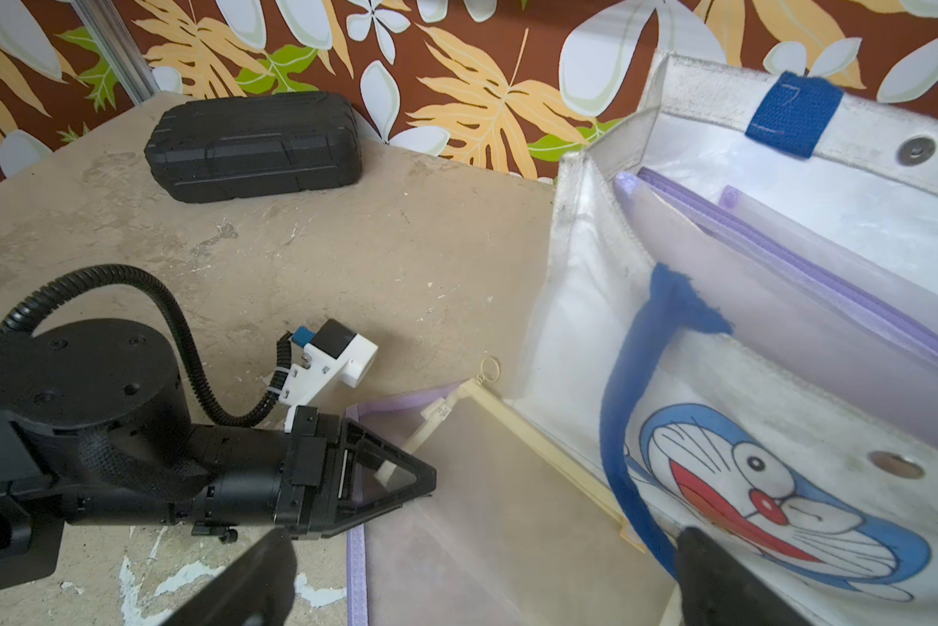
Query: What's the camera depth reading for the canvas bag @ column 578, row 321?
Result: Depth: 22.3cm.
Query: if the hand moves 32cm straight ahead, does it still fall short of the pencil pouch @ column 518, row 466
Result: Nope
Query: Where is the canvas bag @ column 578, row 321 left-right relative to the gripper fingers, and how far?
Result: My estimate is 5.4cm right.
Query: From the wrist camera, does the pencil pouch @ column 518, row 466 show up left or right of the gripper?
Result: From what I can see, right.
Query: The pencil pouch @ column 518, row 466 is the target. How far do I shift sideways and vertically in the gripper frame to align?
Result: It's 2.8cm right and 15.3cm down in the gripper's frame.
